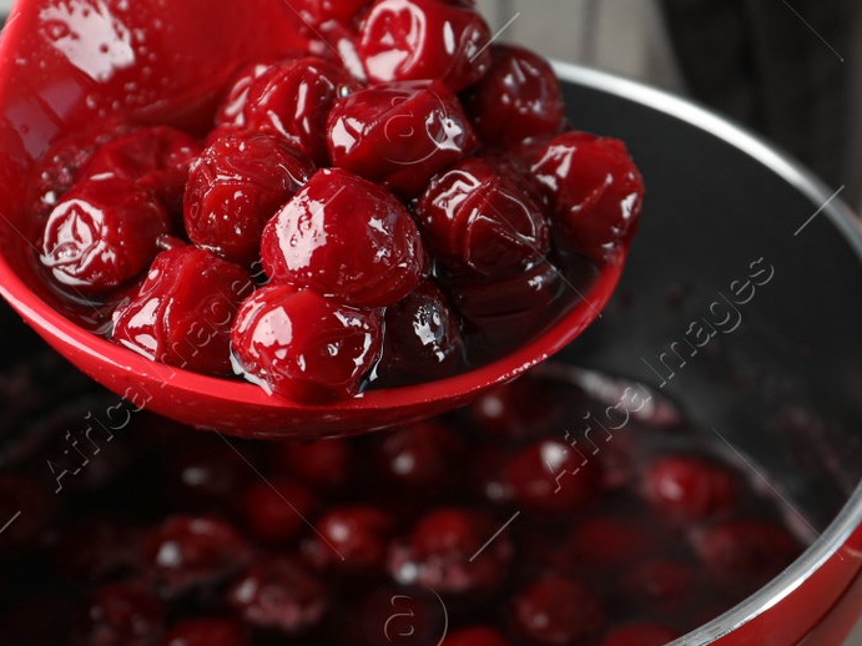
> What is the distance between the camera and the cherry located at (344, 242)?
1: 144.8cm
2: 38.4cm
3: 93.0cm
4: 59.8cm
2
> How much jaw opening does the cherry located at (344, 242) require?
1.9cm.
